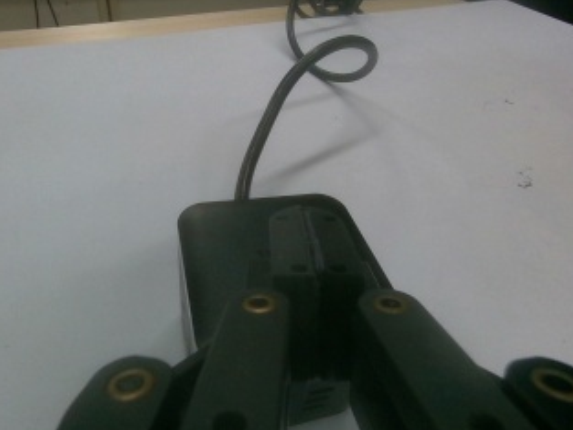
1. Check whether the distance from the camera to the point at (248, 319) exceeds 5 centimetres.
yes
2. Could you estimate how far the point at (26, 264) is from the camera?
17.6 centimetres
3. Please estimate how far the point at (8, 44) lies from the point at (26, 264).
28.6 centimetres
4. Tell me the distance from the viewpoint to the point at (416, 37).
46.4 centimetres
